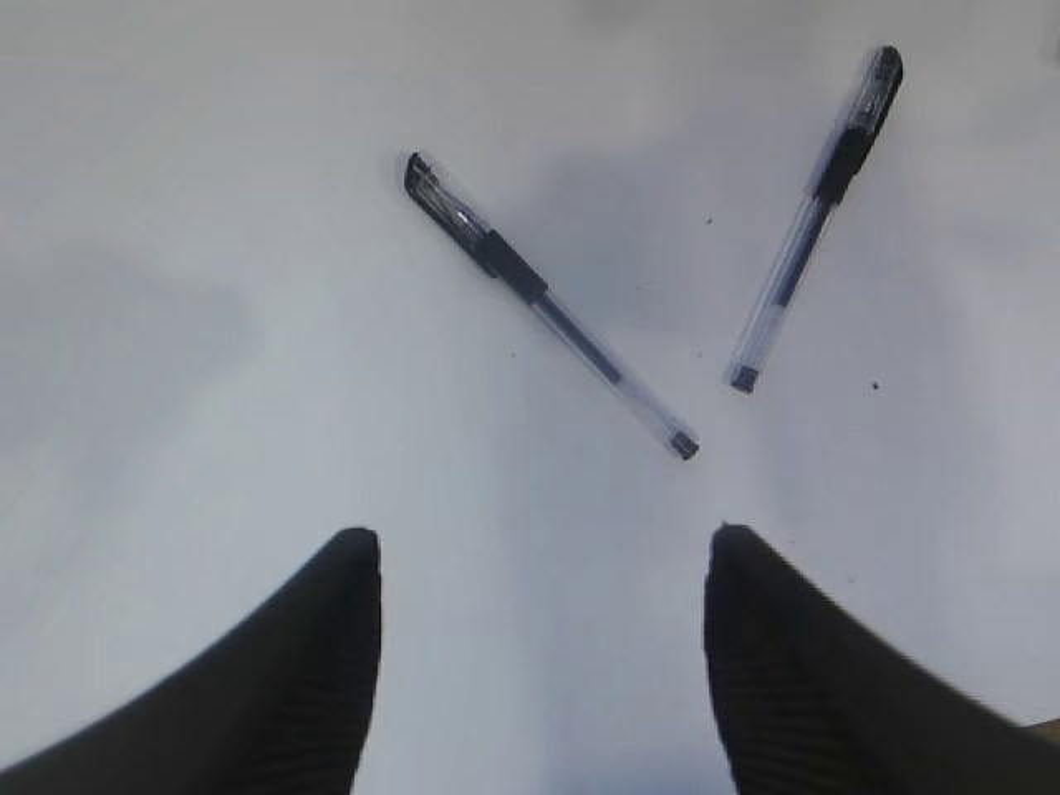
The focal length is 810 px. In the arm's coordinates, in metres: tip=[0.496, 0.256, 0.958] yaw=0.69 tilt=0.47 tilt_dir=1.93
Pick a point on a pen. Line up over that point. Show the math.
Pen: pixel (491, 252)
Going straight down, the gripper lands at: (457, 493)
Gap right in the image ≈ 0.010 m
Gap up in the image ≈ 0.088 m
Image right, in the arm's axes = (cos(yaw), sin(yaw)) = (cos(0.69), sin(0.69)) = (0.771, 0.637)
Image up, in the arm's axes = (-sin(yaw), cos(yaw)) = (-0.637, 0.771)
Move = gap right * image right + gap up * image up = 0.010 * (0.771, 0.637) + 0.088 * (-0.637, 0.771) = (-0.048, 0.074) m
New position = tip + move = (0.496, 0.256) + (-0.048, 0.074) = (0.448, 0.330) m
Length of the move = sqrt((-0.048)^2 + 0.074^2) = 0.088 m
Lined up already (within 0.02 m)? 0.088 >= 0.02, so no
